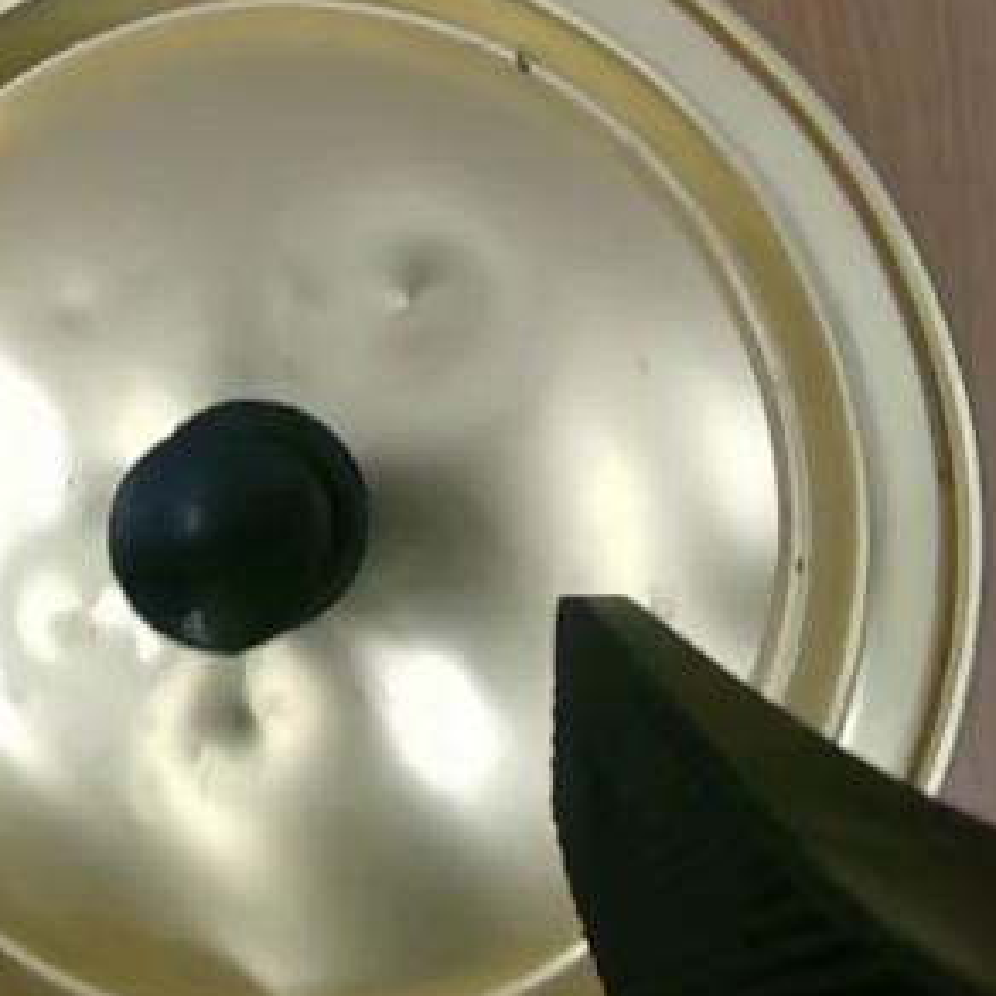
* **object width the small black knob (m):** 0.030
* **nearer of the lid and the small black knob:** small black knob
